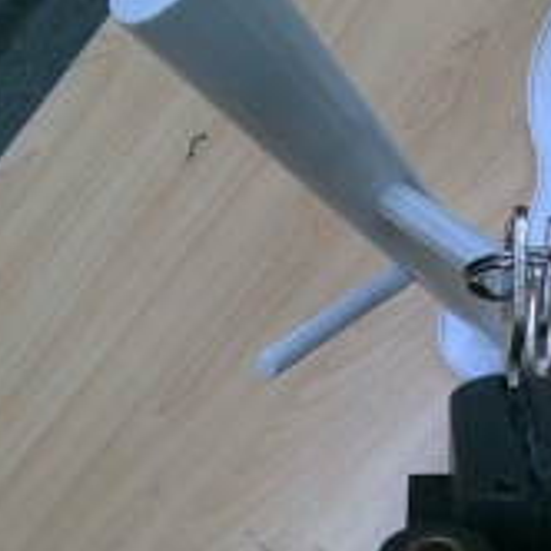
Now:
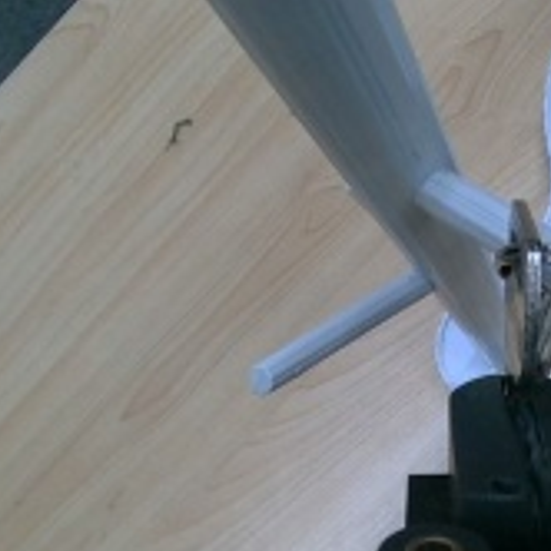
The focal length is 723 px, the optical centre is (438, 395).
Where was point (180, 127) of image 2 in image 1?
[197, 142]
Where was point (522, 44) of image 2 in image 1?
[506, 43]
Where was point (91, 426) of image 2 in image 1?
[132, 420]
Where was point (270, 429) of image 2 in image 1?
[292, 414]
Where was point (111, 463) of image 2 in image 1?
[151, 452]
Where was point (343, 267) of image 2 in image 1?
[351, 261]
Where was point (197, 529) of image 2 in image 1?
[231, 508]
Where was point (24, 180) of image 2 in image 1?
[60, 200]
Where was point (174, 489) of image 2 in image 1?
[209, 473]
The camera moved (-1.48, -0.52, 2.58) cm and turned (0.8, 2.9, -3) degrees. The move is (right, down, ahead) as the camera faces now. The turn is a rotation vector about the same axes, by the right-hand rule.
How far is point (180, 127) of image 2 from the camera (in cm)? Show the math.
In image 1: (197, 142)
Lens distortion: small
Without the rotation = (197, 142) rotated by (-0.8, -2.9, 3) degrees = (171, 135)
Disparity in x = 171 - 180 = -9 px, too small to triangulate
Depth by eye ≈ 35.2 cm
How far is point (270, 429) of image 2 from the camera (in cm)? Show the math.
In image 1: (292, 414)
Lens distortion: small
Without the rotation = (292, 414) rotated by (-0.8, -2.9, 3) degrees = (252, 416)
Disparity in x = 252 - 270 = -18 px
Pixels from centre = 252 - 438 = -186 px
Depth = (focal length · move right - pixels from centre · move ahead) / disparity = (723 · (-1.48) - (-186) · 2.58) / (-18) = (-1070.04 - (-479.88)) / (-18) = -590.16 / (-18) = 32.8 cm
